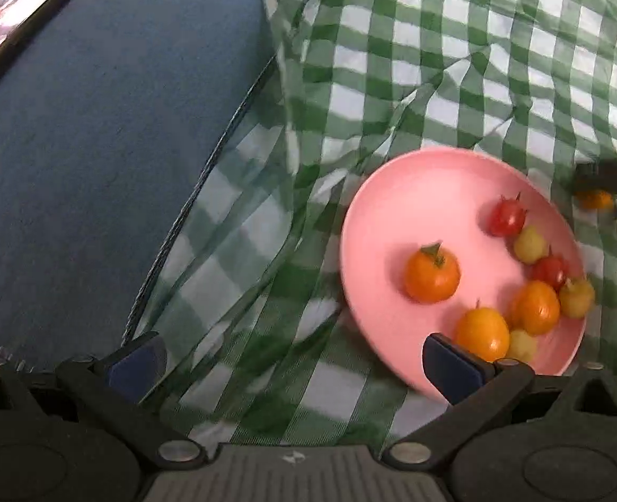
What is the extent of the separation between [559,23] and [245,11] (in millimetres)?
399

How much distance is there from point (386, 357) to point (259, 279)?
9.1 cm

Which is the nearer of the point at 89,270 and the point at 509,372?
the point at 509,372

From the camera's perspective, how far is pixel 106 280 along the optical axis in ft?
0.586

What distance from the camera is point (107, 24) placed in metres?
0.170

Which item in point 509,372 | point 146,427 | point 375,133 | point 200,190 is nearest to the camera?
point 146,427

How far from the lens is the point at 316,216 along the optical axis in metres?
0.273

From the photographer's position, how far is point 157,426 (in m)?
0.066

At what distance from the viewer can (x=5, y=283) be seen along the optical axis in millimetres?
124

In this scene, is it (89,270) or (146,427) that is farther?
(89,270)

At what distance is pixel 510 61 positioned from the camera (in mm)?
387

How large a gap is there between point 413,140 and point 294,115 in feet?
0.383

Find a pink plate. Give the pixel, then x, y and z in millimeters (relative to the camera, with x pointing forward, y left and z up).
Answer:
(393, 209), at (284, -62, 30)

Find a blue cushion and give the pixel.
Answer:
(106, 140)

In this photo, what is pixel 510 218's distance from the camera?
27.2cm

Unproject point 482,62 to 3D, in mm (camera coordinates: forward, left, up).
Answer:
(372, -195, 207)

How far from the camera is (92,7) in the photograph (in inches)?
6.61

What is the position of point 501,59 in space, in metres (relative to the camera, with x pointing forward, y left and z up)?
(0.383, -0.229, 0.222)

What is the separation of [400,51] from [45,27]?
34.0 cm
